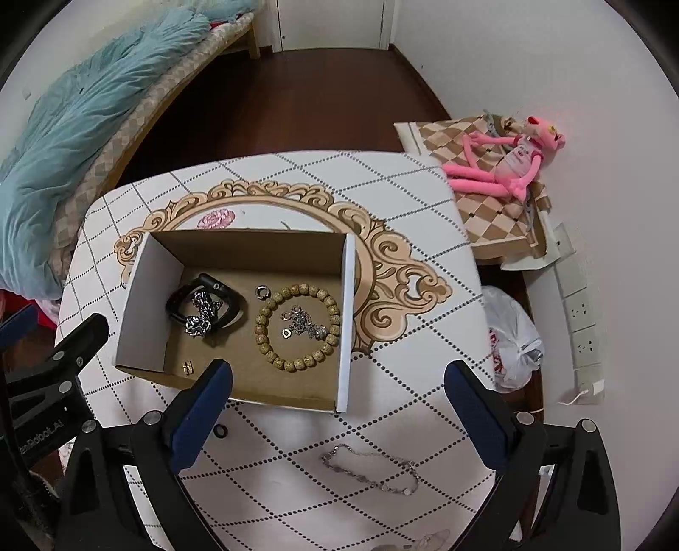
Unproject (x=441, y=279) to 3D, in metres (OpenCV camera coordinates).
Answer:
(0.104, -0.010, 0.248)

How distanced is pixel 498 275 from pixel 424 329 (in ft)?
2.000

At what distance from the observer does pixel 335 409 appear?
0.145 meters

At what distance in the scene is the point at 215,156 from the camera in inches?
36.25

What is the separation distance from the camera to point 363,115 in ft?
3.369

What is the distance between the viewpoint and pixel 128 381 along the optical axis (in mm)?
203

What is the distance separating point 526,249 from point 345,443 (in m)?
0.618

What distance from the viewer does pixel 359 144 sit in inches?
37.17

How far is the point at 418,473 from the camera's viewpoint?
183mm

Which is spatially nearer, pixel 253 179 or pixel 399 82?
pixel 253 179

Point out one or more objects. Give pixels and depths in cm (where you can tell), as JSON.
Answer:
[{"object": "open cardboard box", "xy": [348, 305], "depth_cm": 16.3}, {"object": "plastic bag", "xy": [509, 343], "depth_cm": 48.9}, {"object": "silver trinket", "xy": [304, 326], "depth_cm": 22.7}, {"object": "pink plush toy", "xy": [505, 165], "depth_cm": 52.0}, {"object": "small ring", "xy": [262, 292]}, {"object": "black watch band", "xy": [229, 301]}]

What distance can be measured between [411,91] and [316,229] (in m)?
1.469

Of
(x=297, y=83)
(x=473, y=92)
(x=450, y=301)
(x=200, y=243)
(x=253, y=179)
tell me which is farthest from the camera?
(x=297, y=83)

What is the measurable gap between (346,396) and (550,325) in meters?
0.682

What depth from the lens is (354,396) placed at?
210 millimetres

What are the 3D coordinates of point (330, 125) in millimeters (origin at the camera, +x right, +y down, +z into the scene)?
(-28, -718, 990)

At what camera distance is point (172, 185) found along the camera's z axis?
0.294 metres

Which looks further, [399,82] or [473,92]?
[399,82]
